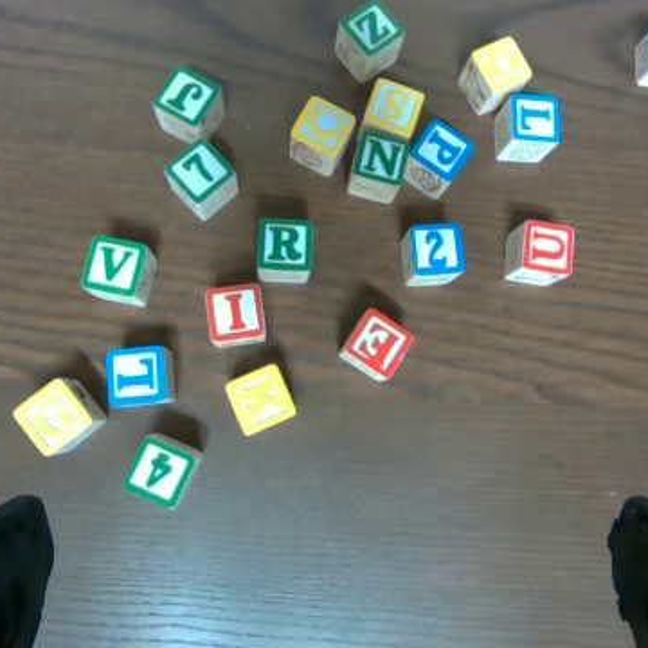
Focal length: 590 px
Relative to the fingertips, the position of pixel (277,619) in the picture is lower.
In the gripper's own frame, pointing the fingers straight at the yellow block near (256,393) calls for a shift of 4 centimeters left and 10 centimeters down.
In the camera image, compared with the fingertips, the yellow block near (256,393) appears higher.
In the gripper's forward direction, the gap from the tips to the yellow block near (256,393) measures 19 centimeters.
